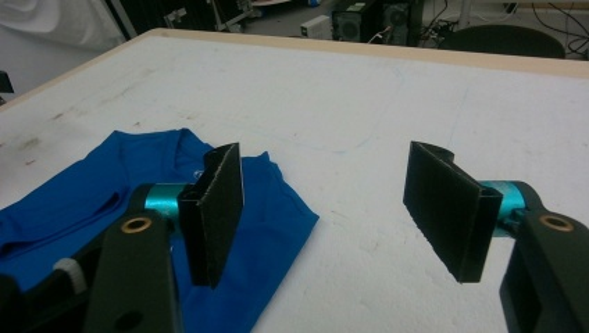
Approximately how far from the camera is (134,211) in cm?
7.6

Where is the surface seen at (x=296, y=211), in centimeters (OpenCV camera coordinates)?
(0.2, 3.7, 24.3)

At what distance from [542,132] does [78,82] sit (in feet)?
2.282

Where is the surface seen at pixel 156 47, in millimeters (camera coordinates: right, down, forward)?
(-284, -244, 619)

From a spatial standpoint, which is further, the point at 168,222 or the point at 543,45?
the point at 543,45

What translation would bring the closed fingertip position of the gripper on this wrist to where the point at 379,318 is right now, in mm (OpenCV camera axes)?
(44, 87, 72)

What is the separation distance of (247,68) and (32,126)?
1.112 feet

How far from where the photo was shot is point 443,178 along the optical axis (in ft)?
0.274

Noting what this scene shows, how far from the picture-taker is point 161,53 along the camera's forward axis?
0.590 metres

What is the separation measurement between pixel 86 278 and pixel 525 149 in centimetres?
31.7

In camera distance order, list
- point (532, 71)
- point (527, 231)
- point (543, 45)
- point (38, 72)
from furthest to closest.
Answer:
point (38, 72) → point (543, 45) → point (532, 71) → point (527, 231)

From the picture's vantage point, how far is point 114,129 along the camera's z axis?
40.6cm

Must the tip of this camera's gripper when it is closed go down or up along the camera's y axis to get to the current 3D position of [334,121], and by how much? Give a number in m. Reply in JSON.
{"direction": "up", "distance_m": 0.056}

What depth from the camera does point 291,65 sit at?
0.449m

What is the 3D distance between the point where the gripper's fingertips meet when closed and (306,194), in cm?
15.4

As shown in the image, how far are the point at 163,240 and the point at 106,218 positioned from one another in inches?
10.60

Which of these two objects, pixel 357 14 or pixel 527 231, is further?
pixel 357 14

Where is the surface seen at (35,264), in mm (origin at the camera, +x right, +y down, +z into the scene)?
(-225, 86, 261)

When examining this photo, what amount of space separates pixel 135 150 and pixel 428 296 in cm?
33.3

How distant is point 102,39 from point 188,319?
2.050 meters

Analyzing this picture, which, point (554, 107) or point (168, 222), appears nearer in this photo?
point (168, 222)

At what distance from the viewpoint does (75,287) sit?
0.064 m

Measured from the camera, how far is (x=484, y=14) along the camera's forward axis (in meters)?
1.945

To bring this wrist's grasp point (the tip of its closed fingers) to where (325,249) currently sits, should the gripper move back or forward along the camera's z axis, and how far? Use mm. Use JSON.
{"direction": "forward", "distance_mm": 113}

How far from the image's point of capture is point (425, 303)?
18.7 centimetres

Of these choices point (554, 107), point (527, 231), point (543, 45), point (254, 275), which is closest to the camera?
point (527, 231)

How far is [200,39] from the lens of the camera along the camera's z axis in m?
0.609
